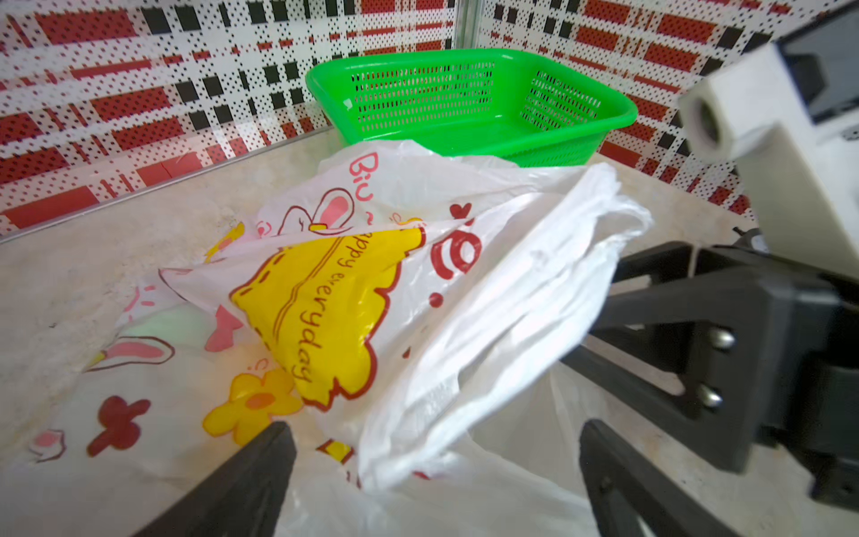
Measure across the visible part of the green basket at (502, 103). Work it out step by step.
Real size ≈ 38.0 cm
Opposite edges: (307, 81), (632, 123)
Apparent size = √((632 - 307)² + (123 - 81)²) = 328 px
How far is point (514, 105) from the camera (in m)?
0.532
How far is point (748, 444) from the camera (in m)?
0.101
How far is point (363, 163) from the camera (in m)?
0.193
